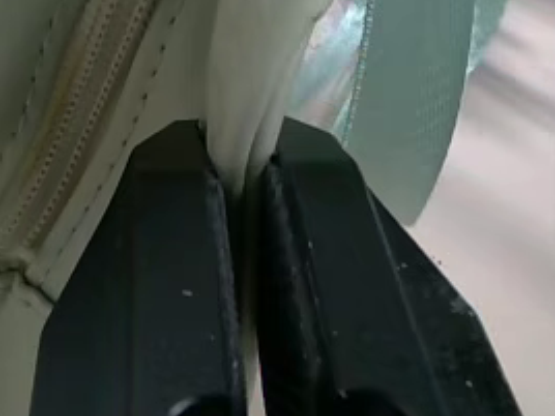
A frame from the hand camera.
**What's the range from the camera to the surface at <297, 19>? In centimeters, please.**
That's 8 centimeters.

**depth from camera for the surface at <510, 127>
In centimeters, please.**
Around 33 centimeters.

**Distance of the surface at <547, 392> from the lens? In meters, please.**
0.25 meters, roughly.

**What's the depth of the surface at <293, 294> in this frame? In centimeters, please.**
Maybe 7 centimeters.

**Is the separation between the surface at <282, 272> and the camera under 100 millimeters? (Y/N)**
Y

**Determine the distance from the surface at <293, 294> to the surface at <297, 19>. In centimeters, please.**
~3 centimeters

